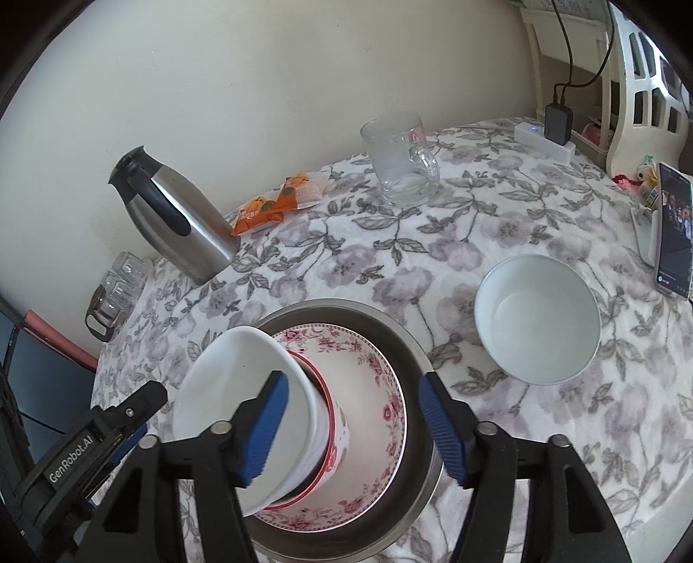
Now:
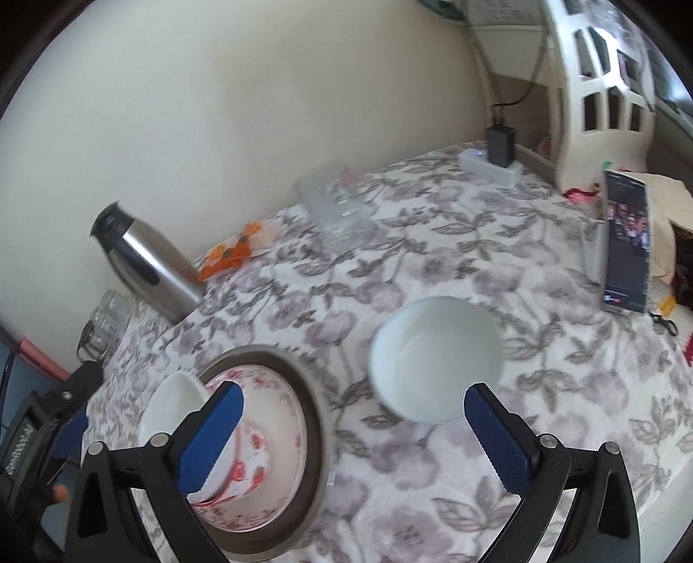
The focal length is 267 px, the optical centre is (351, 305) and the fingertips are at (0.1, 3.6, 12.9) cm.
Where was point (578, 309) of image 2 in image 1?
[638, 285]
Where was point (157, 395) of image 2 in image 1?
[202, 361]
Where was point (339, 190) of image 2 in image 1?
[407, 143]
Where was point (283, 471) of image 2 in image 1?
[367, 451]
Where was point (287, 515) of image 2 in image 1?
[379, 505]
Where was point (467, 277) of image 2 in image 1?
[540, 243]
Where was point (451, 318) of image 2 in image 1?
[546, 278]
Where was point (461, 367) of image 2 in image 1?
[558, 329]
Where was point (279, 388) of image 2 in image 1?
[359, 350]
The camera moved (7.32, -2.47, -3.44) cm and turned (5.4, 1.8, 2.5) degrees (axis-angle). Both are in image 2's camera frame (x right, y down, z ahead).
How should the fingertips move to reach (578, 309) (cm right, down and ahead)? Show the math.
In image 1: (638, 285)
Lens distortion: too large to triangulate
Estimated depth ≈ 21.4 cm
Right of the camera ≈ 25.1 cm
Down from the camera ≈ 0.4 cm
From the fingertips = (right, down, depth) - fingertips = (25.1, 0.4, 21.4) - (0.1, 3.6, 12.9) = (25.0, -3.2, 8.5) cm
If I closed now, would that point be between the fingertips? no
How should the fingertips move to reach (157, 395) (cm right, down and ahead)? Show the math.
In image 1: (202, 361)
Lens distortion: too large to triangulate
Estimated depth ≈ 19.0 cm
Right of the camera ≈ -18.2 cm
Down from the camera ≈ 8.4 cm
From the fingertips = (right, down, depth) - fingertips = (-18.2, 8.4, 19.0) - (0.1, 3.6, 12.9) = (-18.3, 4.8, 6.1) cm
If I closed now, would that point be between the fingertips? no
